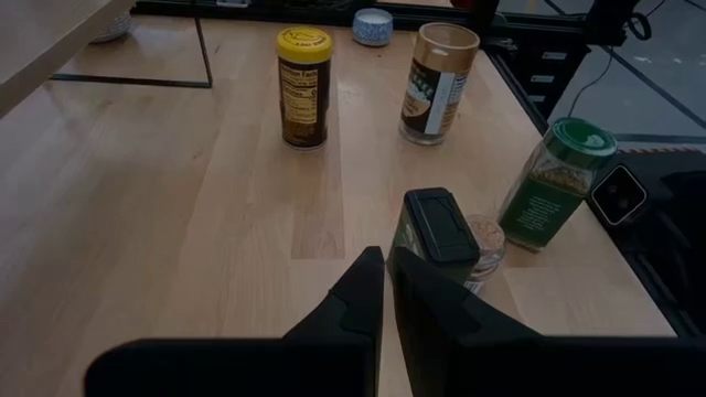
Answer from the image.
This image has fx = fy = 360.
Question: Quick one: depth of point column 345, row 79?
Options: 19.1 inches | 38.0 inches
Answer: 19.1 inches

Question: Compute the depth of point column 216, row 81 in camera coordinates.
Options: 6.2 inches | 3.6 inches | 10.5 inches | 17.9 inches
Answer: 17.9 inches

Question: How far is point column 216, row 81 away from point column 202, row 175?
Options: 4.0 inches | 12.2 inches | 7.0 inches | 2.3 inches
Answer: 7.0 inches

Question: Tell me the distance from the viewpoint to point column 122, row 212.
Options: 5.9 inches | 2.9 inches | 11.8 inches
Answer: 11.8 inches

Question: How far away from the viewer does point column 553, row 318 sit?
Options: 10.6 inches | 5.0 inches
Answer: 10.6 inches

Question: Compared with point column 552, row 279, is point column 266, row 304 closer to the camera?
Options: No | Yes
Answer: Yes

